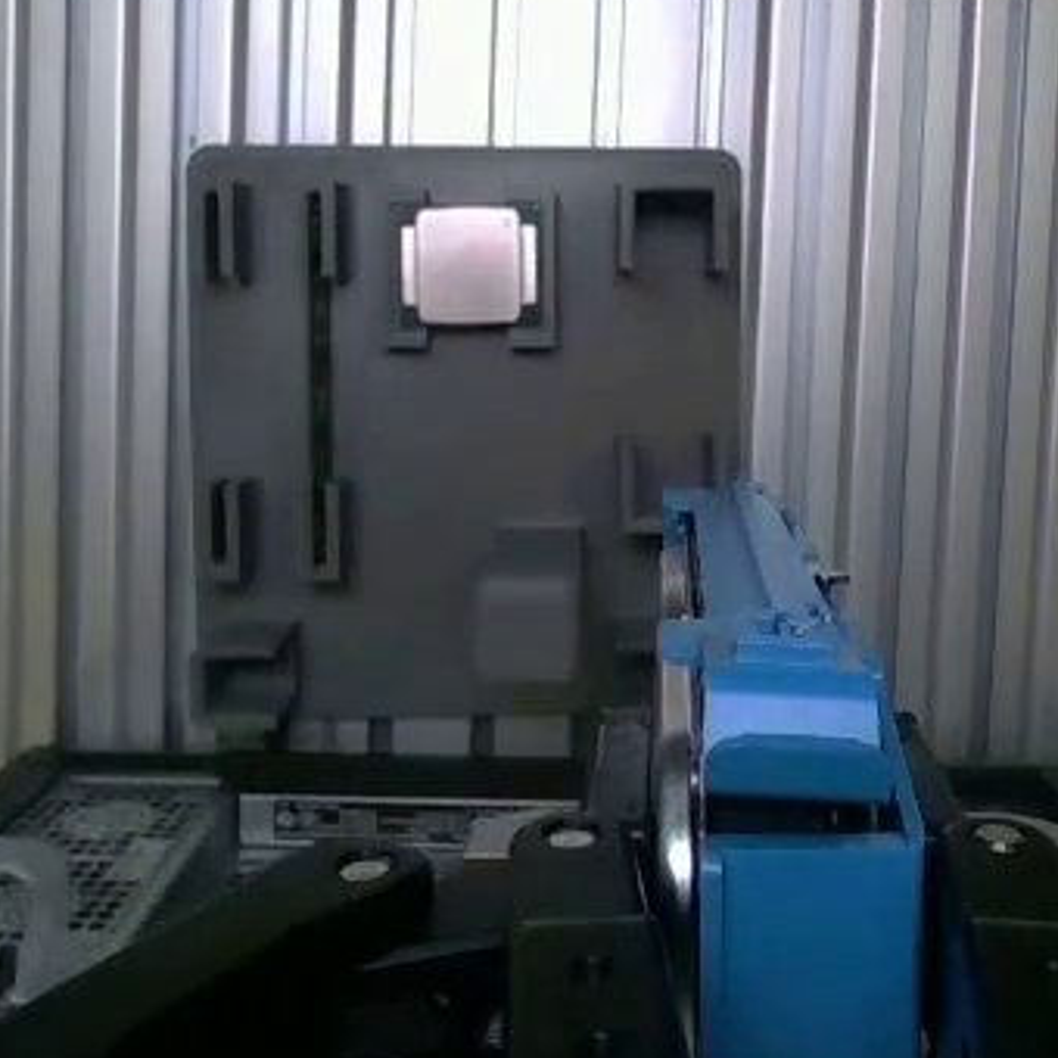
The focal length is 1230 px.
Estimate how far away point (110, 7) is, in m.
0.454
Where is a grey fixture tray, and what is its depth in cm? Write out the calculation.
Location: (465, 353)
Edges: (462, 150), (470, 713)
Apparent size = sqrt((470 - 462)^2 + (713 - 150)^2) = 563 px
Real size ≈ 21.3 cm
Distance from the camera = focal length * real size / apparent size = 1230 * 21.3 / 563 = 46.5 cm
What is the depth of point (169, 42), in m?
0.456
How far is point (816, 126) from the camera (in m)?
0.473
